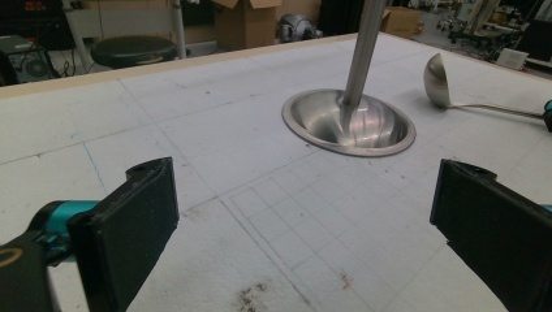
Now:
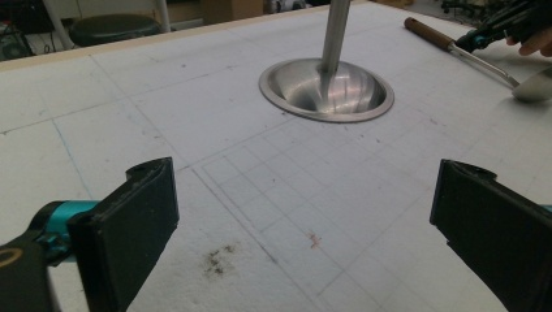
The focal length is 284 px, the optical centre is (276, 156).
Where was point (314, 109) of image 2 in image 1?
[335, 142]
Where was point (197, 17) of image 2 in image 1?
[210, 39]
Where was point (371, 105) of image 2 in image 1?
[392, 140]
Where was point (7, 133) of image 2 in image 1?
[41, 155]
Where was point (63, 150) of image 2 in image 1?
[94, 175]
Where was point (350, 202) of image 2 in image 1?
[380, 241]
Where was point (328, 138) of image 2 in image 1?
[353, 172]
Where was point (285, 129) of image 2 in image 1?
[310, 161]
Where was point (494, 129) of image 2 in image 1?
[517, 168]
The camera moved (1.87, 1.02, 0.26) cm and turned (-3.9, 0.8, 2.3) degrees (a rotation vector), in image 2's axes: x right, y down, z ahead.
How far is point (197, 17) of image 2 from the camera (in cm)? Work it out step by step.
Match in image 1: (210, 39)
Lens distortion: small
Corrected for the turn = (210, 39) rotated by (3.9, -0.8, -2.3) degrees = (198, 18)
Disparity in x = 198 − 197 = 1 px, too small to triangulate
Estimated depth ≈ 229.6 cm
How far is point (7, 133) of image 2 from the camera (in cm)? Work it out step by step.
Match in image 1: (41, 155)
Lens distortion: small
Corrected for the turn = (41, 155) rotated by (3.9, -0.8, -2.3) degrees = (34, 145)
Disparity in x = 34 − 7 = 27 px
Pixels from centre = 34 − 276 = -242 px
Depth = (focal length × move right − pixels from centre × move ahead) / disparity = (284 × 1.87 − (-242) × 0.26) / 27 = (531.08 − (-62.92)) / 27 = 594 / 27 = 22.0 cm
